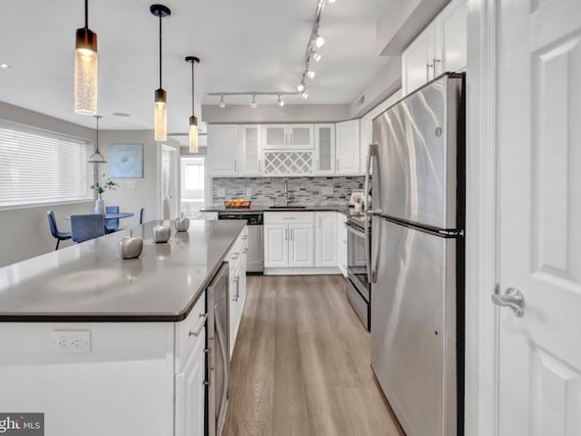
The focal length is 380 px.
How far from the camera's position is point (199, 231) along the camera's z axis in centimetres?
304

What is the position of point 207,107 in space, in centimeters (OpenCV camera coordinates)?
(-125, -167, 570)

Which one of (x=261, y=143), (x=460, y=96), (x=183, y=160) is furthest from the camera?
(x=183, y=160)

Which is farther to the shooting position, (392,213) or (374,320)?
(374,320)

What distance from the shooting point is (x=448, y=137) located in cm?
138

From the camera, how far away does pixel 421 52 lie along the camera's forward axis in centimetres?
244

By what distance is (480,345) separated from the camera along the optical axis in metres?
1.25

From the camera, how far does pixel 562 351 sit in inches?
34.9

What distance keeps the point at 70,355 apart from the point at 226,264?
3.04 ft

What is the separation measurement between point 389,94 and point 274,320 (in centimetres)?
269

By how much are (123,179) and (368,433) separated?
7.30m

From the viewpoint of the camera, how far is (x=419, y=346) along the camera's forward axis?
1.61m

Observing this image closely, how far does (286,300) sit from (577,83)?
3.59 meters

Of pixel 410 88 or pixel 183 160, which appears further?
pixel 183 160

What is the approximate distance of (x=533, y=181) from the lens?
1.01 m

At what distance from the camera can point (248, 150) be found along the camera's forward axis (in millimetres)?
5784

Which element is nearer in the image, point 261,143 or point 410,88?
point 410,88

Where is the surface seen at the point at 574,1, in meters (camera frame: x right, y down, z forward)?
(0.66, -0.50, 0.86)

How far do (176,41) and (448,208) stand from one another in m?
2.92

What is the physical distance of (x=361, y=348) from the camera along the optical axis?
9.32 feet

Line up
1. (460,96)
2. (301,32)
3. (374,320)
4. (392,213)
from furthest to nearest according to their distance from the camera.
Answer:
1. (301,32)
2. (374,320)
3. (392,213)
4. (460,96)

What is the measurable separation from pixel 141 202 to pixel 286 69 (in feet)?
16.3

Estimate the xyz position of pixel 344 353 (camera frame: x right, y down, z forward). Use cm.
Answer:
(40, 100, 276)
